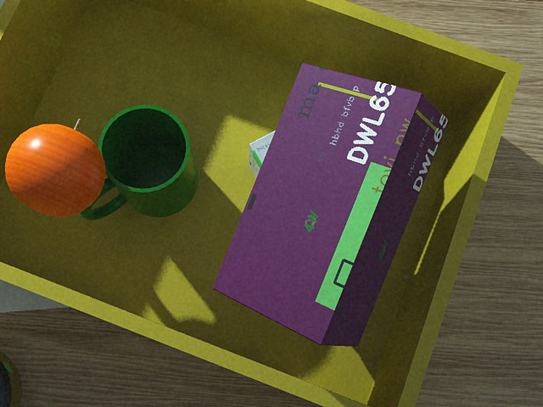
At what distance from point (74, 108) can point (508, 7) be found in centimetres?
43.8

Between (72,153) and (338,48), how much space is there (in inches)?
10.04

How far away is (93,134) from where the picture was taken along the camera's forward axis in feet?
2.09

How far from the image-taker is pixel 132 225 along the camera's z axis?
621mm

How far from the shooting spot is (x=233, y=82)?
0.65m

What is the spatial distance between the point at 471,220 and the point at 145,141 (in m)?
0.29

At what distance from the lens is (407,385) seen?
485 millimetres

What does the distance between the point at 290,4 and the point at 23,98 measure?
0.25 metres

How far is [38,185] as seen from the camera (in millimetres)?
477

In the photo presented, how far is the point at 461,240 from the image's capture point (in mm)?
509

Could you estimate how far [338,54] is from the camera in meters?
0.61

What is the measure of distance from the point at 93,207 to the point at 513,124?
0.40 m

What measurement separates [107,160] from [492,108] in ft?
1.02

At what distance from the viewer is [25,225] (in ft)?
2.02

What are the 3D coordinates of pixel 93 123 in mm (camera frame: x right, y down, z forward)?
(-167, -75, 641)

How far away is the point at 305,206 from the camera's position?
468 mm

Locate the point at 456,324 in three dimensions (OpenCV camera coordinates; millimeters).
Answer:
(166, 109, 616)

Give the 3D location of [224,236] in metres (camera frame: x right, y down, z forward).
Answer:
(-0.043, 0.030, 0.622)
